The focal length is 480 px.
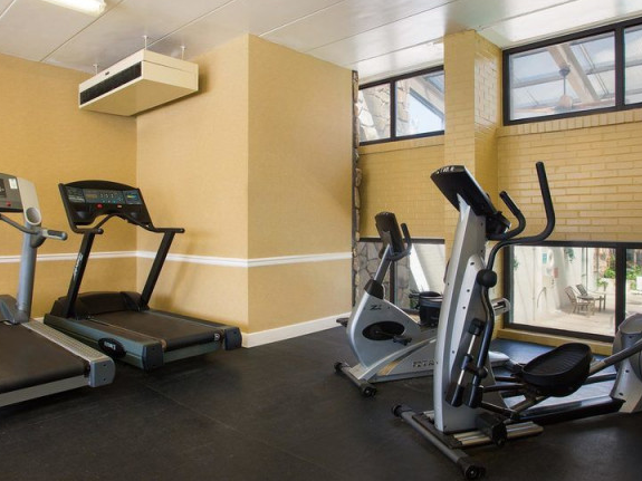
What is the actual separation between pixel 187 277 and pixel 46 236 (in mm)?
1569

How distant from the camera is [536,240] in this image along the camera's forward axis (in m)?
2.47

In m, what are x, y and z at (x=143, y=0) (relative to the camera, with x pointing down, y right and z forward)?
(-1.96, -1.45, 3.88)

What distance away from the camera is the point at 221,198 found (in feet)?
15.9

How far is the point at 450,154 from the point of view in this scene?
15.4 ft

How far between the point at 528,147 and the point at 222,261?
128 inches

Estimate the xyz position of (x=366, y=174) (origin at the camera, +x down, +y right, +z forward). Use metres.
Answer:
(-0.83, 0.58, 5.97)

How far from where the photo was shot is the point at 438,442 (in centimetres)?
254

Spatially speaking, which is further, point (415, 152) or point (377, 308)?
point (415, 152)

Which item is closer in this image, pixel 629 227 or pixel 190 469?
pixel 190 469

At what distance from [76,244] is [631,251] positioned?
575 cm

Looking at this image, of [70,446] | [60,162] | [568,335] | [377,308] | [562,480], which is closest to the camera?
[562,480]

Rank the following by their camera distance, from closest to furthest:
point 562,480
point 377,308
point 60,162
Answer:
point 562,480 → point 377,308 → point 60,162

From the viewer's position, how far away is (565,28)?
439cm

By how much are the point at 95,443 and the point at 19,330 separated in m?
1.81

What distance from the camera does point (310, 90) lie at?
525cm

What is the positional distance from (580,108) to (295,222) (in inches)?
118

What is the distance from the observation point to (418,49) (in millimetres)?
5001

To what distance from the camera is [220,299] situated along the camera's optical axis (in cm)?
492

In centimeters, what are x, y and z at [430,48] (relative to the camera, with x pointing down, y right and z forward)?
(-204, 116, 498)

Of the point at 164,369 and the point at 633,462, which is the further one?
the point at 164,369

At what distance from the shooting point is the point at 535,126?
458cm

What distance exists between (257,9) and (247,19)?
24 centimetres
